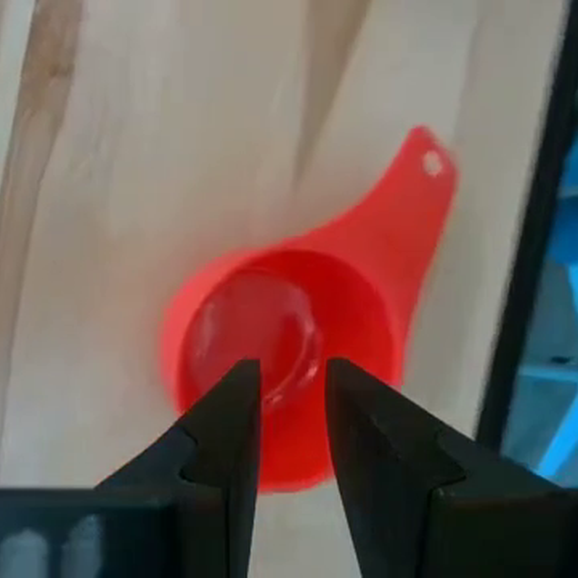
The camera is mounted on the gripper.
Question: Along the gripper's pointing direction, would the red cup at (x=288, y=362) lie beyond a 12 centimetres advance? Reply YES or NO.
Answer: NO

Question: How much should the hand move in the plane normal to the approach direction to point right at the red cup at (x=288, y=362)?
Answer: right 0.5 centimetres, then down 4.4 centimetres

